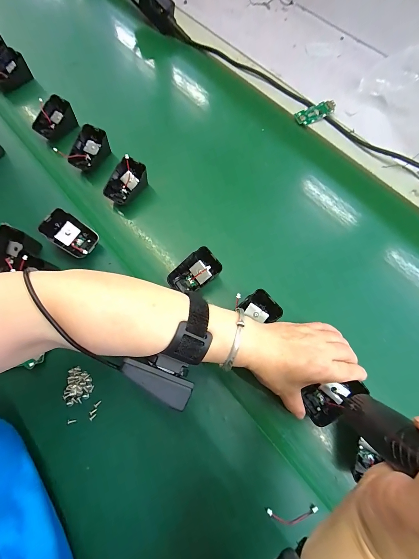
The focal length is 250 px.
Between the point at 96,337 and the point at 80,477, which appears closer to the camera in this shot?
the point at 96,337

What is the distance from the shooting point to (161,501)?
0.28 meters

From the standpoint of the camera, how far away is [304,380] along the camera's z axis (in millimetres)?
250

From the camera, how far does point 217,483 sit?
11.02 inches

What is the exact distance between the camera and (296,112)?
462 millimetres

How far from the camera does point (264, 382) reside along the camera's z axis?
256 mm

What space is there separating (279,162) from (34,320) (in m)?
0.50

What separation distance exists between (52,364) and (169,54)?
0.67 metres

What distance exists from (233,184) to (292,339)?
0.42m

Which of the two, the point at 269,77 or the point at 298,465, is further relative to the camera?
the point at 269,77

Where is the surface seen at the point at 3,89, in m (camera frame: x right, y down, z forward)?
(-0.386, -0.357, 0.476)

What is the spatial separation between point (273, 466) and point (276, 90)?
582 millimetres

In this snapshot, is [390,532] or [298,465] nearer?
[390,532]

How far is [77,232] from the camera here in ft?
1.17

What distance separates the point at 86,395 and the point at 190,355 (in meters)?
0.17

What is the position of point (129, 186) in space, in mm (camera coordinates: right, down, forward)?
(-123, -143, 392)

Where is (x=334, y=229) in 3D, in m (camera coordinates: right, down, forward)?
(0.264, -0.105, 0.535)

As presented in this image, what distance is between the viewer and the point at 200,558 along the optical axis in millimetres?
252

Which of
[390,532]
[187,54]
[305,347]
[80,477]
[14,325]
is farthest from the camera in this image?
[187,54]

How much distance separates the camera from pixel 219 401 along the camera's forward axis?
0.990 feet

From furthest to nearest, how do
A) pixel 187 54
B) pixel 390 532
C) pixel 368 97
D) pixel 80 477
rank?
pixel 187 54, pixel 368 97, pixel 80 477, pixel 390 532

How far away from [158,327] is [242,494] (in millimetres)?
215

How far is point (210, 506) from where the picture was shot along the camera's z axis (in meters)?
0.27
